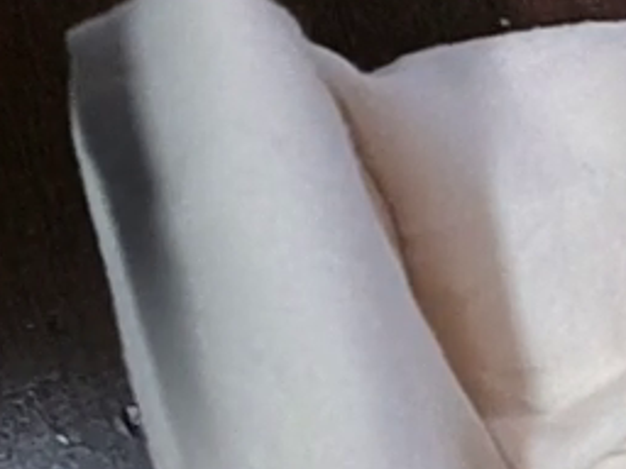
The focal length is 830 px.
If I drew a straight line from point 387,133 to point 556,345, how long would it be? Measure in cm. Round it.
3

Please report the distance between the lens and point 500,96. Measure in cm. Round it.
9

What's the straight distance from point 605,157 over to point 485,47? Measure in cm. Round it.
2

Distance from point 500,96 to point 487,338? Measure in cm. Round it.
3

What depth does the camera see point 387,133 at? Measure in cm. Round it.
9

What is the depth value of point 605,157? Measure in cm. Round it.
9

